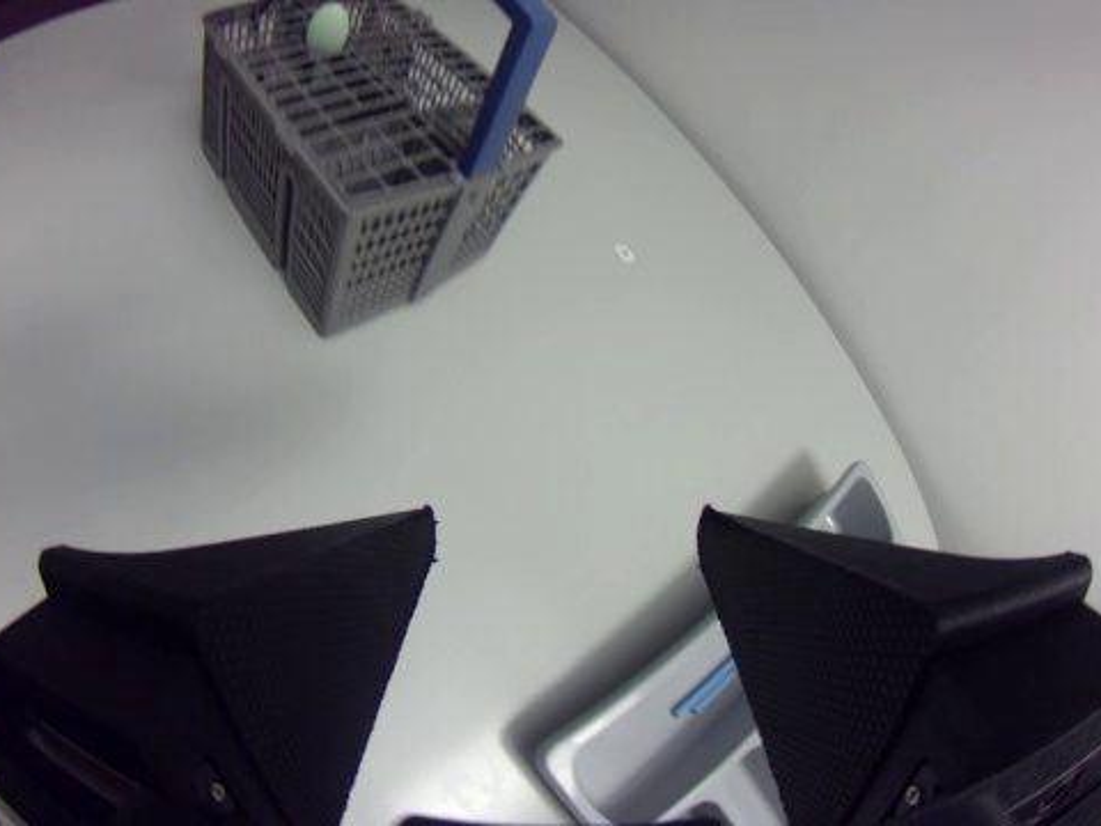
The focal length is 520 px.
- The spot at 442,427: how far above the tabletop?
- 0.0 cm.
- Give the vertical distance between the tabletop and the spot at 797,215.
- 4.9 cm.
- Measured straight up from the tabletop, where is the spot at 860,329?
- 2.8 cm.
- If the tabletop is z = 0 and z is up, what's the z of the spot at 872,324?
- 4.6 cm.
